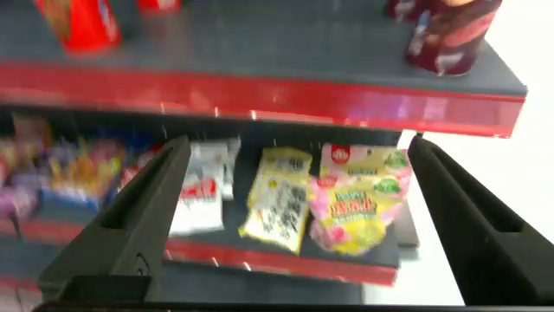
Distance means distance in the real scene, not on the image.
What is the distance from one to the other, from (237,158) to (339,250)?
362 millimetres

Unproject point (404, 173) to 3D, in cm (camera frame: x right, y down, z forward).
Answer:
(22.4, 3.1, 49.2)

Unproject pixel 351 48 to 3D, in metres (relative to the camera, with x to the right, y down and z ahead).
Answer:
(0.088, -0.123, 0.325)

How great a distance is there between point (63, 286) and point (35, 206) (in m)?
0.834

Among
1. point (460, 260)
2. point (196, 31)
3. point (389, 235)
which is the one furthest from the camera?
point (389, 235)

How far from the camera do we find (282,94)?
0.930 feet

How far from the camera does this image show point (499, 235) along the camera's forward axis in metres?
0.076

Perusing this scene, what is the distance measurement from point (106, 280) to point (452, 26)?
0.300m

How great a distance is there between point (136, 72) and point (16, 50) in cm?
19.1

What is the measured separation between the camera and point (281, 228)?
0.625 metres

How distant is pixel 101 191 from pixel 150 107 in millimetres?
495

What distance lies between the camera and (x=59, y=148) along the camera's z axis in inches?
31.98

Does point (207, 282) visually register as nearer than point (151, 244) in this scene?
No

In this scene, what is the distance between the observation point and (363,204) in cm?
52.3

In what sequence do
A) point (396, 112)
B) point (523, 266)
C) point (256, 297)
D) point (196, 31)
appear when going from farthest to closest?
point (256, 297) → point (196, 31) → point (396, 112) → point (523, 266)

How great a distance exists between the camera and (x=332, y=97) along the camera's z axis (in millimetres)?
279

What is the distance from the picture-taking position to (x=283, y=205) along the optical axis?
0.663m

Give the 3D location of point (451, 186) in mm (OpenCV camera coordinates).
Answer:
(59, 10, 94)

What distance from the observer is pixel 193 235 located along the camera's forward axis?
0.641 m

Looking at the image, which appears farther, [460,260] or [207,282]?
[207,282]

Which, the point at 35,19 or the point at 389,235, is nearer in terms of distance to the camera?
the point at 35,19

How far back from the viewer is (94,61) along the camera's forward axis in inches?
12.52

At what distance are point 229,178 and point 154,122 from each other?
0.962ft
